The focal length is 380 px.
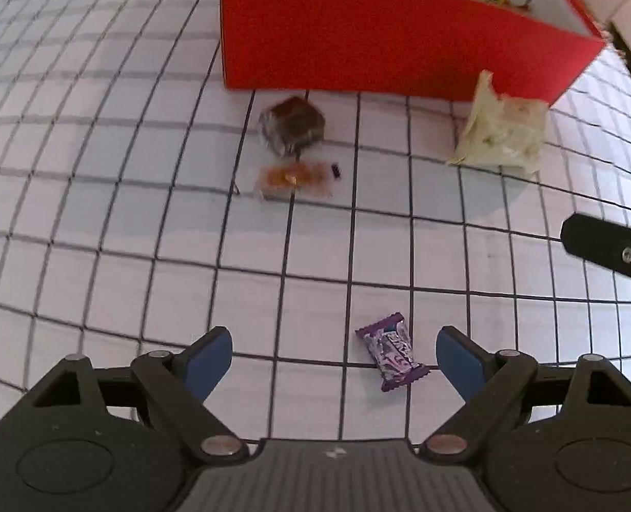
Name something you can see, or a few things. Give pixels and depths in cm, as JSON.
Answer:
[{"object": "pale cream pouch", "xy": [500, 130], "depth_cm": 22.6}, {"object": "orange snack packet", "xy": [294, 176], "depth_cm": 23.0}, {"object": "small purple candy wrapper", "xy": [393, 351], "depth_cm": 20.3}, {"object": "dark brown wrapped cake", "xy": [293, 125], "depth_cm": 22.3}, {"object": "red box", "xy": [390, 48], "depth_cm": 21.9}]

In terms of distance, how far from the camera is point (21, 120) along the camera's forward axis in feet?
0.74

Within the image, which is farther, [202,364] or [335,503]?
[202,364]

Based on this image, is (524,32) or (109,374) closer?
(109,374)

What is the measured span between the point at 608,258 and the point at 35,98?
385mm

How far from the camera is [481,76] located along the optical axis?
0.717 feet

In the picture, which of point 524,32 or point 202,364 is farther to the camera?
point 524,32

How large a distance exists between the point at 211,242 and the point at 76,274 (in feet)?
0.29

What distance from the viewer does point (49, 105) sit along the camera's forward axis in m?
0.23

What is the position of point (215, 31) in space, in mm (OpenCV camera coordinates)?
(-85, -185, 272)

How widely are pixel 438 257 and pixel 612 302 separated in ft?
0.56

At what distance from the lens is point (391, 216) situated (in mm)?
239

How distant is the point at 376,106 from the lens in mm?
266

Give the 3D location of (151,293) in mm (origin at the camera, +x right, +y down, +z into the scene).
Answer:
(-94, 22, 205)

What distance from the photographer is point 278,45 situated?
0.698 feet

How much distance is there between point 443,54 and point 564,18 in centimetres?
14.0

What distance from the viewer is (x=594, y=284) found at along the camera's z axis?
24.6 cm

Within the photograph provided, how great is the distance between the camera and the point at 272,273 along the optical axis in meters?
0.22
